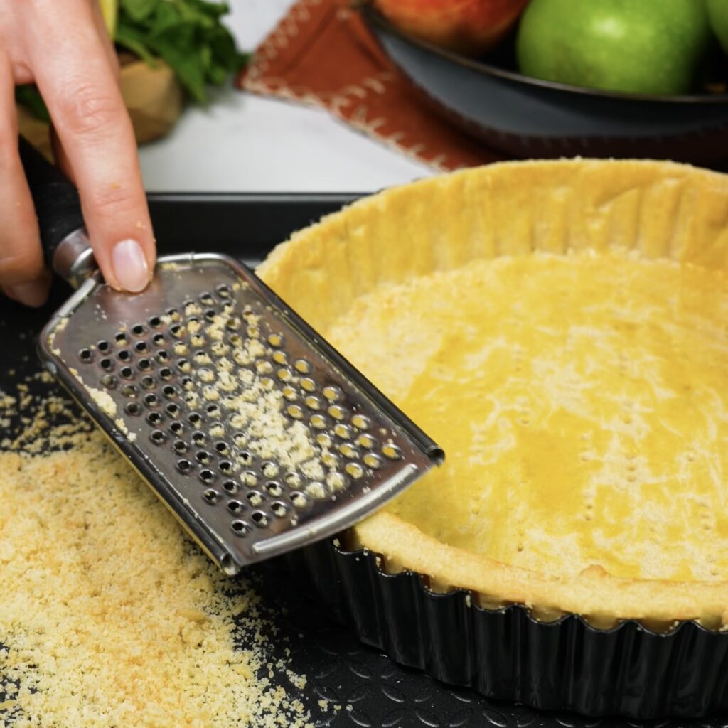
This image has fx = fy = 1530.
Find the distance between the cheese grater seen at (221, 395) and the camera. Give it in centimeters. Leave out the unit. 41.6
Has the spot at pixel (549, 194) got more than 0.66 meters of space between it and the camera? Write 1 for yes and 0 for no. 0
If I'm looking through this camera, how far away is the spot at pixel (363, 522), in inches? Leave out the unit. 15.3
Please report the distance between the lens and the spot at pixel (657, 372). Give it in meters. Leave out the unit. 0.468
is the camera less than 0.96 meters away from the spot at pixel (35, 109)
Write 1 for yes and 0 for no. 1
